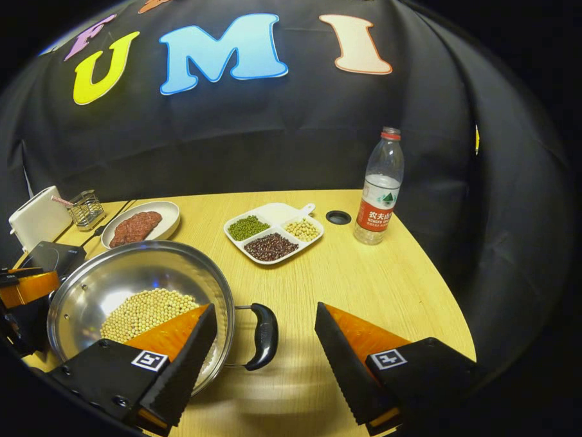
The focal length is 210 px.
point (387,163) camera distance = 285 millimetres
point (247,81) camera distance = 416 millimetres
camera range to point (332,241) = 382 millimetres
3D distance between point (253,343) and point (332,241) = 247 millimetres
